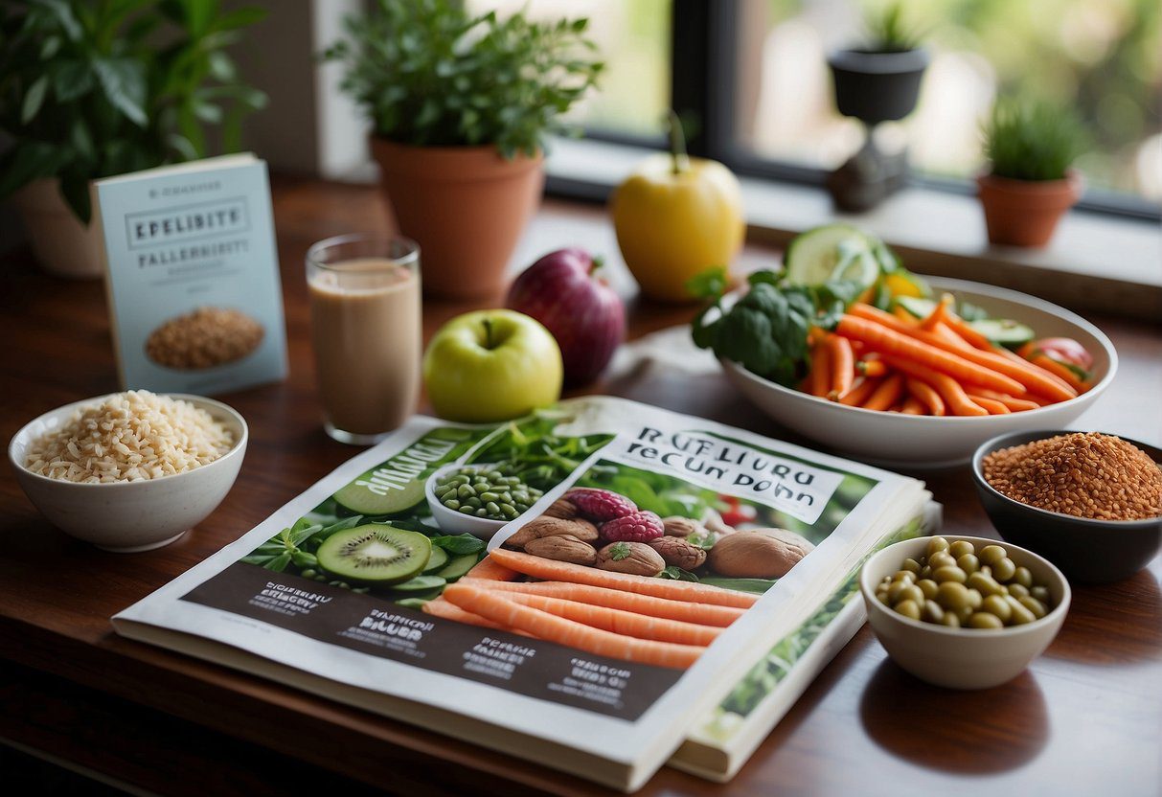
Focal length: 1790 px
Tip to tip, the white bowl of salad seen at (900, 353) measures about 21.4 cm.
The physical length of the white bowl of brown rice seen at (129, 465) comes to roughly 10.2 cm.
